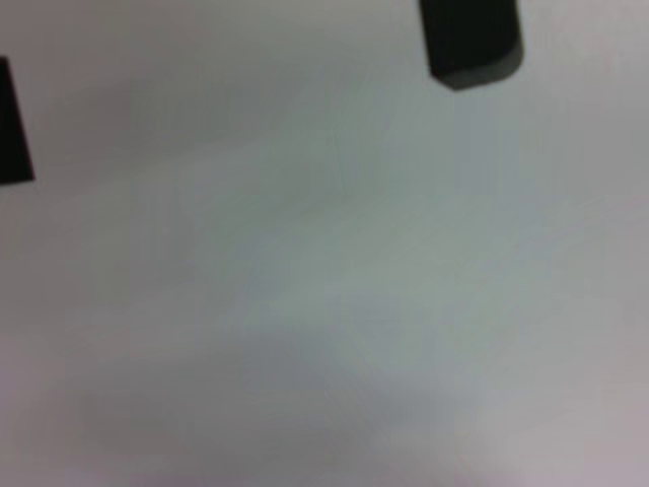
Give me the direct distance from the surface at [127, 465] to the surface at [553, 271]. Measure in m. Round it.
Answer:
0.15 metres.
camera to the surface at [127, 465] distance pls
Measure in m. Round it.
Answer:
0.20 metres.
Find the distance between the surface at [42, 472] and the surface at [593, 151]. Measure in m. Round it.
Answer:
0.21 metres.
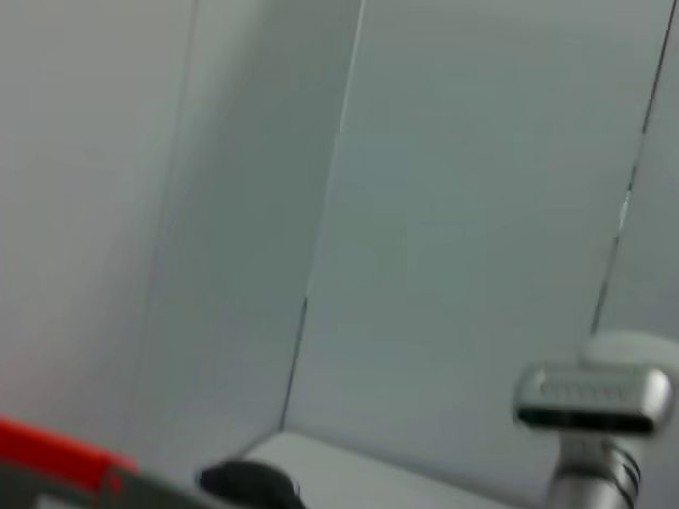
Give me the direct distance from the surface at [185, 119] to the surface at [294, 265]. Measure in m. Round it.
Answer:
0.34 metres.
camera to the surface at [413, 46] distance pls
Measure in m. Round it.
Answer:
0.88 metres.
Find the distance between the surface at [413, 46] and the surface at [259, 266]. Measure in m. Round it.
Answer:
0.36 metres.
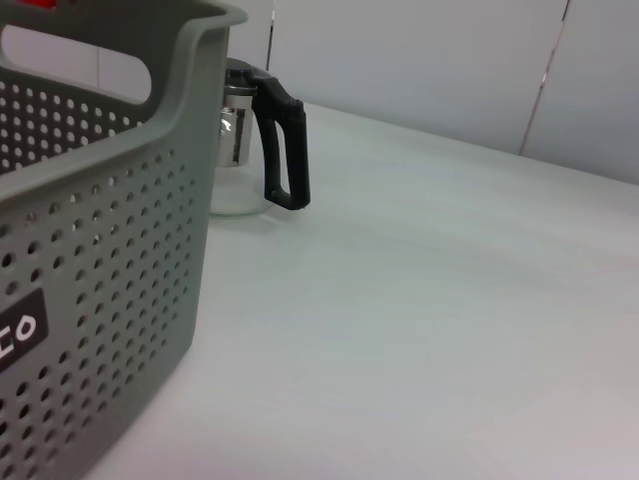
Give me the direct distance from the surface at [194, 113] to the surface at [612, 462]. Measure in m. Round it.
Answer:
0.29 metres.
camera to the surface at [612, 462] distance pls
Measure in m. Round it.
Answer:
0.34 metres.
Find the distance between the surface at [317, 230] and the surface at [511, 313]. Measure in m. Round it.
Answer:
0.18 metres.
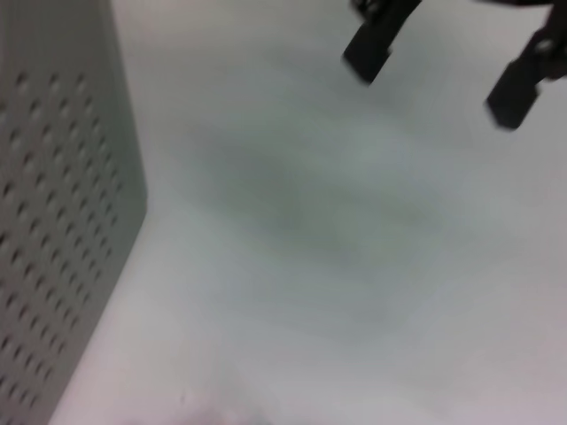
Give me the direct distance from the surface at [468, 253] to the surface at [166, 59]. Measure in m. Round it.
Answer:
0.21 metres.
camera to the surface at [166, 59] distance pls
Measure in m. Round it.
Answer:
0.33 metres.
Find the distance between the surface at [132, 233] and the surface at [283, 290]. Measure in m. Round it.
Answer:
0.08 metres.
